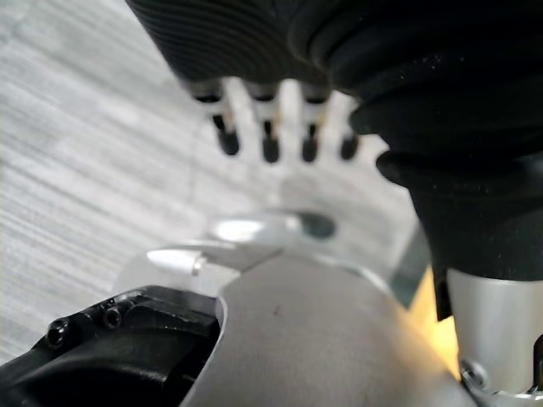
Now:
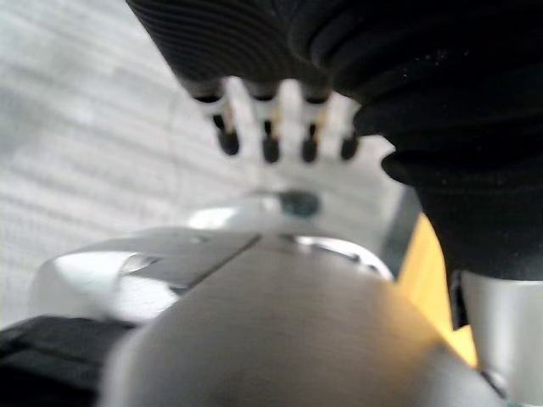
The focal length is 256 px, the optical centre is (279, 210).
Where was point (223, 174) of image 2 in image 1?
[248, 189]
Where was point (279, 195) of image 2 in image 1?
[298, 216]
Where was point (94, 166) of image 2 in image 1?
[130, 165]
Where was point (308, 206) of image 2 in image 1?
[324, 230]
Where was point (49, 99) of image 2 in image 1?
[100, 99]
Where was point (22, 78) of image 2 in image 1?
[78, 76]
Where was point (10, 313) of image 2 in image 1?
[23, 294]
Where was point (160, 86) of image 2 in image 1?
hidden
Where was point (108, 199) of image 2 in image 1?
[137, 198]
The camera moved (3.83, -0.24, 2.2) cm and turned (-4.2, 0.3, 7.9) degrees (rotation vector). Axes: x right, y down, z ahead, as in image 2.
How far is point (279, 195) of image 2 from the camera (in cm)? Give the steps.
Same point in image 1: (298, 216)
Lens distortion: small
With the camera's turn undone = (298, 216) rotated by (4.2, -0.3, -7.9) degrees = (296, 195)
Parallax in x = 296 - 279 = 17 px
Pixels from centre = 296 - 279 = 17 px
Depth = (focal length × move right - pixels from centre × move ahead) / parallax = (256 × 3.83 - 17 × 2.2) / 17 = (980.48 - 37.4) / 17 = 943.08 / 17 = 55.5 cm
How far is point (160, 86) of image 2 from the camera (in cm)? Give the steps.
Same point in image 1: hidden, so can't triangulate
Estimated depth ≈ 51.6 cm
